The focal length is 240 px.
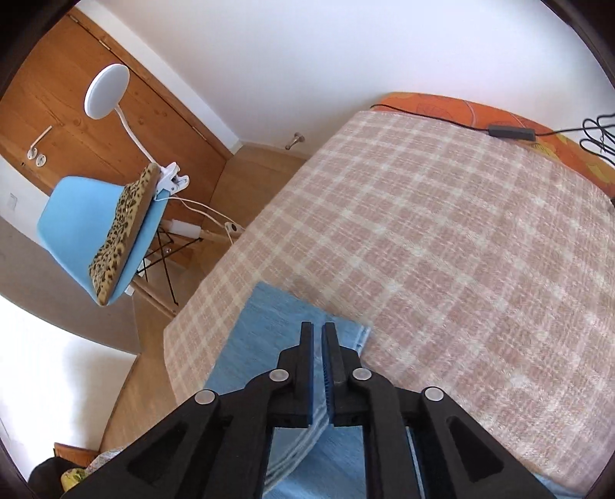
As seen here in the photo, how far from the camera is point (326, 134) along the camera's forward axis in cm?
67.7

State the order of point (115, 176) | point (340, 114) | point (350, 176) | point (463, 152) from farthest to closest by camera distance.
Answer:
point (115, 176), point (340, 114), point (350, 176), point (463, 152)

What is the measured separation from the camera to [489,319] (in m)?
0.14

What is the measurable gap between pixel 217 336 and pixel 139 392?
1215 millimetres

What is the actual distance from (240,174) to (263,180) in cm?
24.3

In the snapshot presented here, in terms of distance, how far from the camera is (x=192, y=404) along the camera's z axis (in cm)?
5.7

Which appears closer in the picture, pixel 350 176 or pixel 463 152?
pixel 463 152

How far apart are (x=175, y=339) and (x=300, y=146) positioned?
84.9 centimetres

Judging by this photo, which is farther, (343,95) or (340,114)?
(340,114)

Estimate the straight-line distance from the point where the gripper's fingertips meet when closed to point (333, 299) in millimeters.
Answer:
83

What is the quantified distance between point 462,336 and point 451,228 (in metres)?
0.09

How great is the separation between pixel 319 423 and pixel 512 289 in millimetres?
172

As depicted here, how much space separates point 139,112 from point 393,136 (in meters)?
1.29

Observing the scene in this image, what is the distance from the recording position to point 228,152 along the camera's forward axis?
1.37 m

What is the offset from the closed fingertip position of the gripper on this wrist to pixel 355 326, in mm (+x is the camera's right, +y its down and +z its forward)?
(32, 10, 50)

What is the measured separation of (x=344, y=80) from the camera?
401 mm

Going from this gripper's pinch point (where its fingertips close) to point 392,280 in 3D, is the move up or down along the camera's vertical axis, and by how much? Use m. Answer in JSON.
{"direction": "up", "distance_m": 0.024}

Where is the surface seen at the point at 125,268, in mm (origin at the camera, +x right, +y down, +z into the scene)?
(-454, 8, 453)

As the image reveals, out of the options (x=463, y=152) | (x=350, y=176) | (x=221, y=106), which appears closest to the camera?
(x=463, y=152)

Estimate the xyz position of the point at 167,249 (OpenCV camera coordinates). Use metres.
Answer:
(-0.645, -0.071, 0.929)

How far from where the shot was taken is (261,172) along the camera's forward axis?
3.674ft

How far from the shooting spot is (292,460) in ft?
0.39

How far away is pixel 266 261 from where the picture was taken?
0.911 ft

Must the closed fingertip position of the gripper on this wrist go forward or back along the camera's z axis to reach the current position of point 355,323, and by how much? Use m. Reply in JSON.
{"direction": "forward", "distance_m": 0.053}

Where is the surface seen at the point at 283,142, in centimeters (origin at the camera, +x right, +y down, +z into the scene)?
(-13.4, -55.5, 98.0)

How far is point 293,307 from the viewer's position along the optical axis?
19.1 cm

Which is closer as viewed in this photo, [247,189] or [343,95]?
[343,95]
